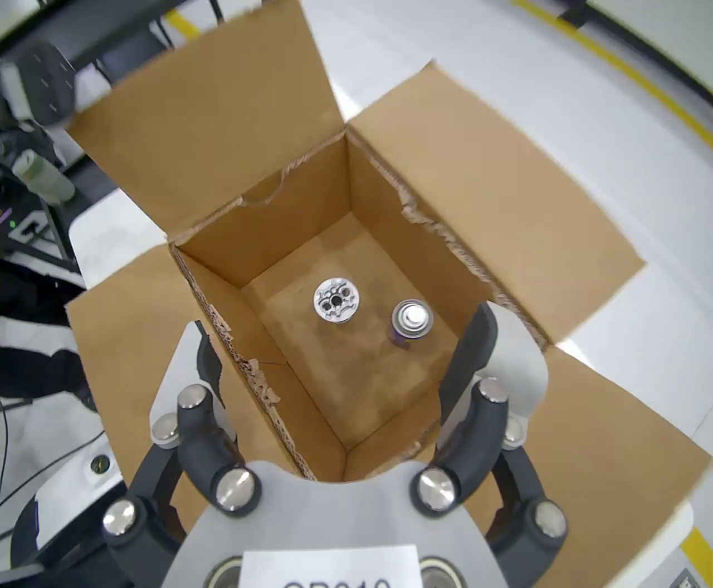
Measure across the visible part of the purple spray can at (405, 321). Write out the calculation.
Physical size ≈ 4.2 cm
Opposite edges: (391, 314), (427, 332)
Apparent size = √((427 − 391)² + (332 − 314)²) = 40 px
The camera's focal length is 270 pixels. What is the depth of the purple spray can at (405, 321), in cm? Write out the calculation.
Distance = focal length × physical size / apparent size = 270 × 4.2 / 40 = 28.4 cm
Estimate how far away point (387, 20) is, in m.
1.499
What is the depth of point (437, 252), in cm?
28.6
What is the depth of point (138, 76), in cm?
20.8
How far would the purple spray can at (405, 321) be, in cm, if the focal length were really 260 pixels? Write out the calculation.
Distance = focal length × physical size / apparent size = 260 × 4.2 / 40 = 27.3 cm
